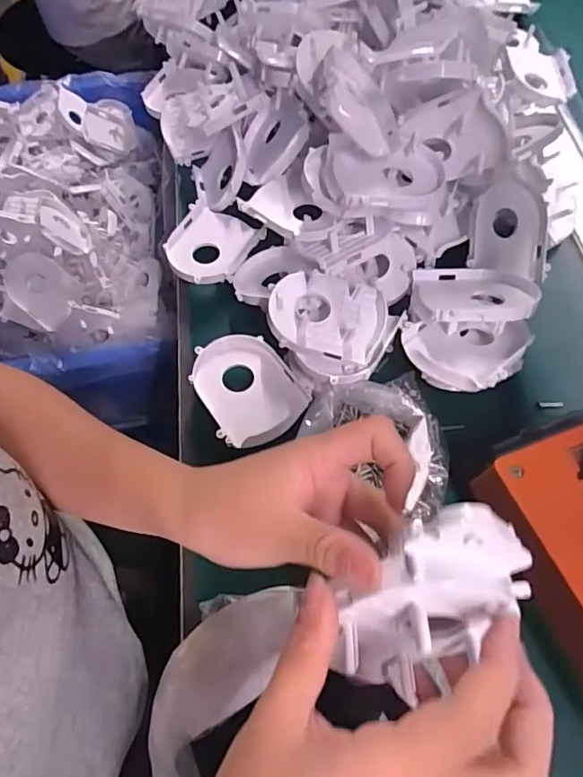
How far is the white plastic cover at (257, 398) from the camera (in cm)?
37.2
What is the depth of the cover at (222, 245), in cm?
44.4
